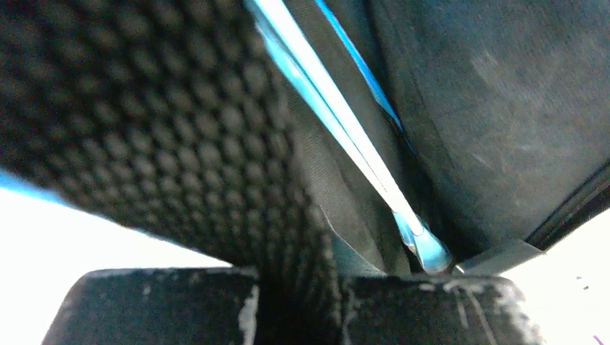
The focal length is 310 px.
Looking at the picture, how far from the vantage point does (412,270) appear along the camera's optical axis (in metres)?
0.274

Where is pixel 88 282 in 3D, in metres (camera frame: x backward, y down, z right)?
(-0.033, 0.012, -0.024)

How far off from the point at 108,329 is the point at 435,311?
3.2cm

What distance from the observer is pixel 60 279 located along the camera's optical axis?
234 millimetres

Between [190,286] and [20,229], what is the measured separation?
27.6cm

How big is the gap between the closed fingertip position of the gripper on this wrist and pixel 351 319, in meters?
0.117

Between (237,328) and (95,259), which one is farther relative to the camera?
(95,259)

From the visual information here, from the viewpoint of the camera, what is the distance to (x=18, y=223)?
0.223 meters

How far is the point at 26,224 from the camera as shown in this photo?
225 millimetres

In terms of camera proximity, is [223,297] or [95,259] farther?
[95,259]

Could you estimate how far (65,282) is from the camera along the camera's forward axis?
0.773 feet

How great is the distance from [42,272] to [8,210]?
51 mm

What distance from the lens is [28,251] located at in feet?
0.741

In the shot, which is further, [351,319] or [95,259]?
[95,259]

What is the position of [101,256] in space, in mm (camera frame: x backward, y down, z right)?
(-246, 66, -167)

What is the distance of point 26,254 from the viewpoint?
0.225 m

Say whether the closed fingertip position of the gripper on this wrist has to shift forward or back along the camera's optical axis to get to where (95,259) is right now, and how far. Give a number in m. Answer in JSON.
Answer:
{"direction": "forward", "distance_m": 0.095}

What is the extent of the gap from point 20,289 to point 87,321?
28.0cm

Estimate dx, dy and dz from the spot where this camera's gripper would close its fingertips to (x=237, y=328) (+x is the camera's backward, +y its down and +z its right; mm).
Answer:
(119, -3, -5)

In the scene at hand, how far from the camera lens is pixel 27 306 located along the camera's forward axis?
0.226 m

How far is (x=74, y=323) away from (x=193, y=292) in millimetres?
11

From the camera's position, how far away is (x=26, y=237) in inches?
8.86

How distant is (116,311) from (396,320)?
1.10 inches

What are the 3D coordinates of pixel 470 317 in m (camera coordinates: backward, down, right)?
(-0.031, 0.014, 0.016)
